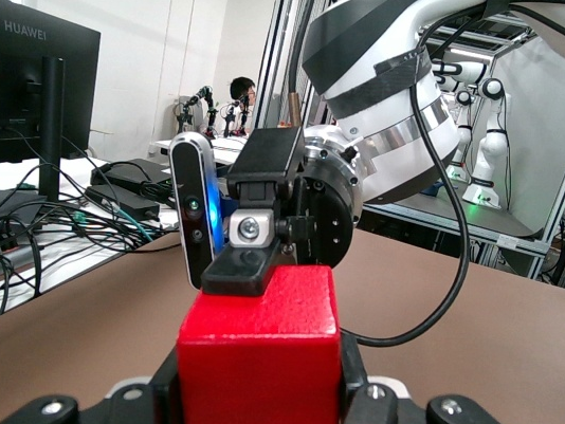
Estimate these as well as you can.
Depth to the spot at pixel [166, 260], please. (Unit: centimeters) Format: JSON Answer: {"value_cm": 82.2}
Between the spot at pixel [435, 87] and the spot at pixel [487, 279], how much farther out is the latter in centimeters? Format: JSON Answer: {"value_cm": 78.0}
Ranking the spot at pixel [255, 241] and the spot at pixel [333, 308] by distance from the camera, which comes out farther? Format: JSON Answer: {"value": "spot at pixel [255, 241]"}
which of the spot at pixel [340, 14] and the spot at pixel [343, 350] does the camera see from farther away
Format: JSON Answer: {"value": "spot at pixel [340, 14]"}
In the actual world, the spot at pixel [340, 14] is how far from the spot at pixel [166, 260] in centimeters? Format: JSON Answer: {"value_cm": 62.4}
How far would I have to move to get from the spot at pixel [255, 241] to the spot at pixel [333, 308] in a straight line in centimeters? Format: JSON Answer: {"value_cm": 4.6}
